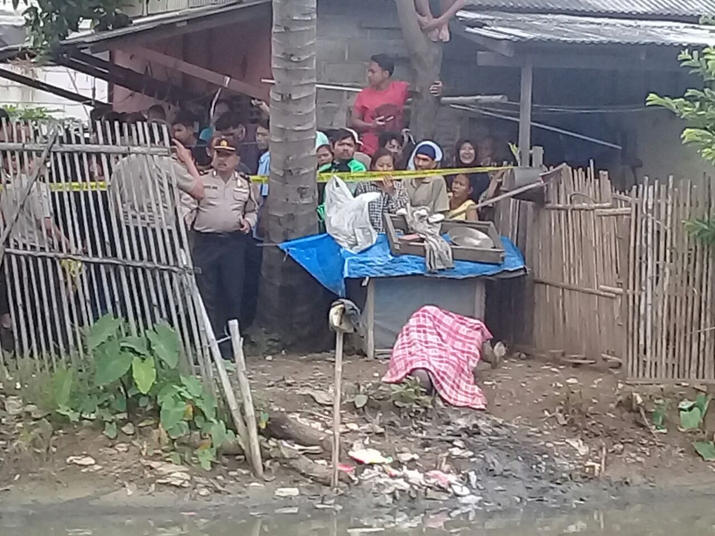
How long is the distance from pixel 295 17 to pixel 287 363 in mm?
2820

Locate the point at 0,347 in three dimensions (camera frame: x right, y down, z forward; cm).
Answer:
(-247, 55, 804)

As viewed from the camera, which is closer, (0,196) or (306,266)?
(0,196)

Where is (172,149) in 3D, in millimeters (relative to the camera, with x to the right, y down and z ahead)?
(-1421, -909, 8945)

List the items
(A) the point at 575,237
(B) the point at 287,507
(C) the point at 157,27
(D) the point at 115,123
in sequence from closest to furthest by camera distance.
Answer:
(B) the point at 287,507
(D) the point at 115,123
(A) the point at 575,237
(C) the point at 157,27

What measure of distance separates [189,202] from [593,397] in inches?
137

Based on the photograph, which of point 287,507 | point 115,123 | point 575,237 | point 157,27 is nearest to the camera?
point 287,507

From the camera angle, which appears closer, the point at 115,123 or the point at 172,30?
the point at 115,123

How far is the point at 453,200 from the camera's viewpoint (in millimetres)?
10422

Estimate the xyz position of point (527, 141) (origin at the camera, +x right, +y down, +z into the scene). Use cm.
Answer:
(156, -116, 1068)

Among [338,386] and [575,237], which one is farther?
[575,237]

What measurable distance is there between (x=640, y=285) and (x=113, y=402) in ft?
13.0

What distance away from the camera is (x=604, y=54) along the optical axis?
11359mm

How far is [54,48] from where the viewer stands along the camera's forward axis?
13.1 m

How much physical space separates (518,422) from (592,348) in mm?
1608

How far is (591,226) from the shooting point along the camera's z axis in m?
9.54

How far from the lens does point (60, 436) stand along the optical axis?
739 cm

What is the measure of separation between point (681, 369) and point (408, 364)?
81.5 inches

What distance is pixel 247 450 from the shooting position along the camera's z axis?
24.0ft

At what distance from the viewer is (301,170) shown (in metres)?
9.64

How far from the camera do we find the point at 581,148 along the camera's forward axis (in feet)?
42.3

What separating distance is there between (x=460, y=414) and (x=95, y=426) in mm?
2527

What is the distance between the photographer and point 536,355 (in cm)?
1011
